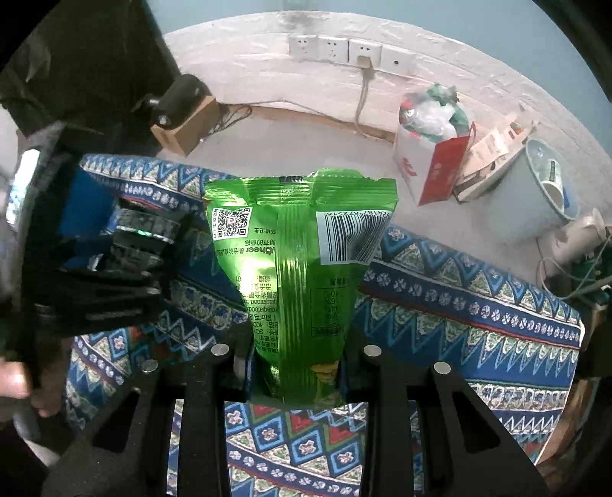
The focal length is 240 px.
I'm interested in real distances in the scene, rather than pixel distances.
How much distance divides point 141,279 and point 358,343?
0.434ft

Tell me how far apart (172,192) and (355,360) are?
0.236m

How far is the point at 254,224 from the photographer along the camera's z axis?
3.03 inches

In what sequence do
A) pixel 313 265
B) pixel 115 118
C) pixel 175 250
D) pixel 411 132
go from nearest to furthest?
1. pixel 313 265
2. pixel 175 250
3. pixel 411 132
4. pixel 115 118

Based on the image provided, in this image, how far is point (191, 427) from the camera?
4.3 cm

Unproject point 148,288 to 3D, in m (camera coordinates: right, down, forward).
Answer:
(-0.091, 0.026, 0.124)

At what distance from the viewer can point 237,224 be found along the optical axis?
0.258 feet

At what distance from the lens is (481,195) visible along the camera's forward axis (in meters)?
0.537

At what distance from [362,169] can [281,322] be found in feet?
2.226

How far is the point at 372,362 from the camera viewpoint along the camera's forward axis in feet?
0.230

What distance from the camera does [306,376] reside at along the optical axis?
0.076 metres

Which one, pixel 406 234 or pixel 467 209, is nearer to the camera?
pixel 406 234

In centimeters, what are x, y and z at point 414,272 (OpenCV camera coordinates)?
(9.5, 2.0, 17.3)

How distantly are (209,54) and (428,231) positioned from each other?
91.4cm

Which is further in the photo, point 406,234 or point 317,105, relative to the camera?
point 317,105

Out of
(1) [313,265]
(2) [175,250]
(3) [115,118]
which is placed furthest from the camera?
(3) [115,118]

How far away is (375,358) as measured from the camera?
0.072 metres

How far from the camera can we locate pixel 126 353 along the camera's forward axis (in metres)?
0.182

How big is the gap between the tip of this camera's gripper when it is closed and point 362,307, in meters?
0.074

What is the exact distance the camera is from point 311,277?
6.9 centimetres

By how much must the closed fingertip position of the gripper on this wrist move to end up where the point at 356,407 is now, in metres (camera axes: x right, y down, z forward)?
(0.050, 0.100, 0.033)

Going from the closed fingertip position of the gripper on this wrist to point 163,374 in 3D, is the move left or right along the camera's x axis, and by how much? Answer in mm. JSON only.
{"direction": "left", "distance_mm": 48}

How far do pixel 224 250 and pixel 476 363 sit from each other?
0.740 ft

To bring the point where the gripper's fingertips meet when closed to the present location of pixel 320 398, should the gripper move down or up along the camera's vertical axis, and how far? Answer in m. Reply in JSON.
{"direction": "down", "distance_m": 0.025}

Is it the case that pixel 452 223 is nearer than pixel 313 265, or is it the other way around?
pixel 313 265

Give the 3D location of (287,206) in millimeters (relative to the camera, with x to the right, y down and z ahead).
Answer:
(-3, -13, 77)

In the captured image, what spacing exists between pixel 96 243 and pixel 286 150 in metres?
0.656
